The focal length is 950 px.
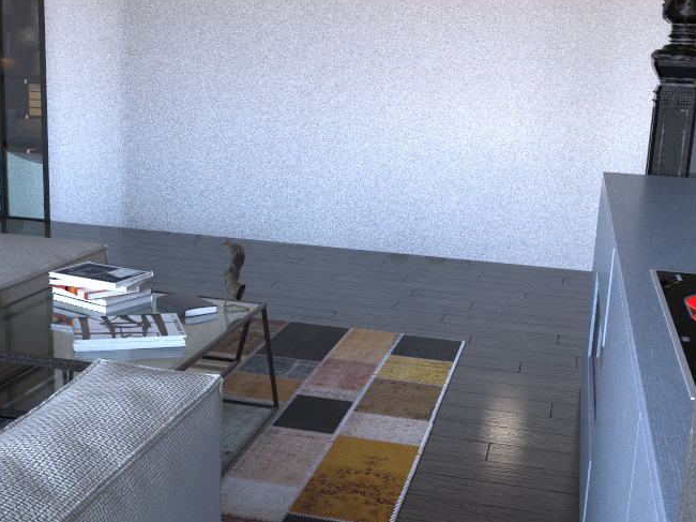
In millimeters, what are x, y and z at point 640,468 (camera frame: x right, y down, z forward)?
(347, 246, 1126)

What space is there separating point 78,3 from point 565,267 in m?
3.53

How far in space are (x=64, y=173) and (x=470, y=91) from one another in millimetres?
2785

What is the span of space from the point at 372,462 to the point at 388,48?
3.41m

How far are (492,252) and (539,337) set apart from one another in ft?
5.11

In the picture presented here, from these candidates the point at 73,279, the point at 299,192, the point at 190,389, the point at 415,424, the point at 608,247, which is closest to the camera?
the point at 190,389

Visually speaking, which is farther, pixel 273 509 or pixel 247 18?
pixel 247 18

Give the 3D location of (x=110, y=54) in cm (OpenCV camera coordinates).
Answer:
(-154, -134, 617)

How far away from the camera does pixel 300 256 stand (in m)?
5.77

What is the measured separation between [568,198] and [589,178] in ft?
0.56

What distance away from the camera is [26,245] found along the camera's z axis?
13.0 ft

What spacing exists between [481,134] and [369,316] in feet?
5.61

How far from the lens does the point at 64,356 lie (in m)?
2.55

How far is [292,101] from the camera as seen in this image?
19.5ft

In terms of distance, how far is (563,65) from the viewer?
5534 mm

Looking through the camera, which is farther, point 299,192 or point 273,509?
point 299,192

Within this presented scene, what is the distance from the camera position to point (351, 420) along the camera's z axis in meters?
3.24

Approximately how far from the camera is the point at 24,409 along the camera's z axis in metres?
2.72

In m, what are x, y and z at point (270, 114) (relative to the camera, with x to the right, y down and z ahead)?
(-0.49, -0.93, 6.00)

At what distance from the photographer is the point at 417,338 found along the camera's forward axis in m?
4.21

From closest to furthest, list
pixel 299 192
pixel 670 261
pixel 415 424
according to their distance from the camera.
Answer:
pixel 670 261
pixel 415 424
pixel 299 192

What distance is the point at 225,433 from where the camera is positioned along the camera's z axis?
3.09 metres

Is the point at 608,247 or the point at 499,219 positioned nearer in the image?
the point at 608,247
